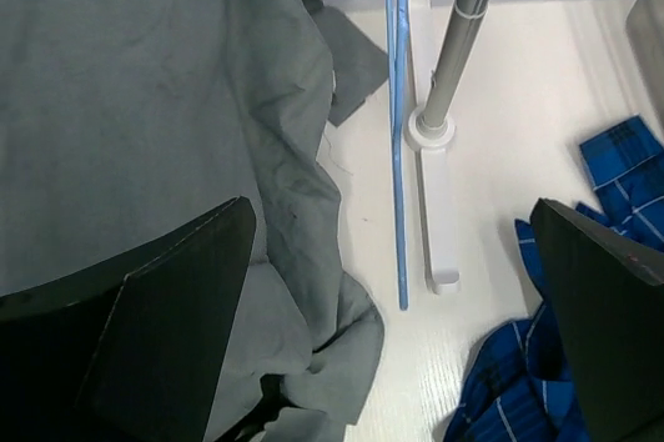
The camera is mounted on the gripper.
Question: In this wrist-cam shot, is the blue plaid shirt seen at (x=517, y=398) on the left or the right side of the fingers?
1. right
2. left
Answer: 1.

Question: Suppose you drive the end effector forward by 6.2 cm. Would you still come up short of the blue plaid shirt seen at (x=517, y=398)?
1. No
2. Yes
Answer: 1.

